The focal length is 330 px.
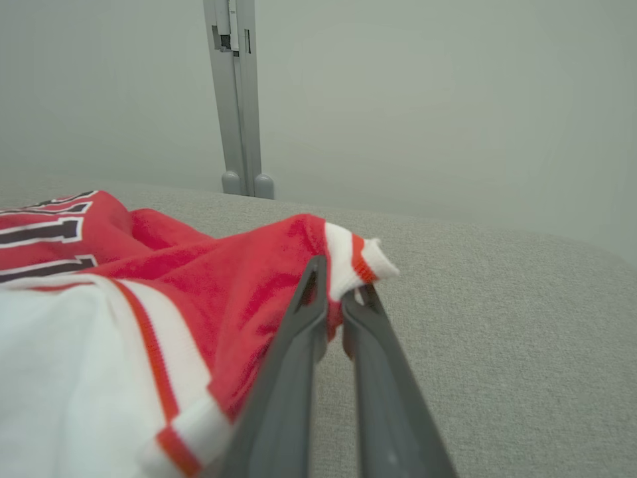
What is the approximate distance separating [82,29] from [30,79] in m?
0.168

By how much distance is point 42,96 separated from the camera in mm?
626

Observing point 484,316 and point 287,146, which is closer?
point 484,316

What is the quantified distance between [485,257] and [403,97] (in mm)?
344

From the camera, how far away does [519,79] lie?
0.520 metres

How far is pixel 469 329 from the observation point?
256 mm

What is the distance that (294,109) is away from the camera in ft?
1.944

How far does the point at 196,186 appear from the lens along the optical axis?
0.715 metres

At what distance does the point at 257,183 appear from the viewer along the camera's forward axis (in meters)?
0.692

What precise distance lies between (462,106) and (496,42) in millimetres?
102

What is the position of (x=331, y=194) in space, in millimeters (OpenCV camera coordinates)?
(27, -95, 691)

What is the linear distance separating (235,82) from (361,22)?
0.235 m

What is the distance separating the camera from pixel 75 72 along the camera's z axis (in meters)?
0.590

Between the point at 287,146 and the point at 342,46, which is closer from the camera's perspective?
the point at 342,46

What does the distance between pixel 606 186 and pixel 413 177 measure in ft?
1.219

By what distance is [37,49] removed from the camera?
571 mm

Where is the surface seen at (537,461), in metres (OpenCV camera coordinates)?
(0.129, 0.132, 0.188)

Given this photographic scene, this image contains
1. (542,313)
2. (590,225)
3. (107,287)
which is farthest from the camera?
(590,225)

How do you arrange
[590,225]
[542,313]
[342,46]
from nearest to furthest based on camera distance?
[542,313] → [342,46] → [590,225]

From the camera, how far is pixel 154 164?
0.692 meters

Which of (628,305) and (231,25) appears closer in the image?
(628,305)

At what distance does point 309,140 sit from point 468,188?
32.8 centimetres

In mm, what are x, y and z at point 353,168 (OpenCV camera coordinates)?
(70, -139, 650)
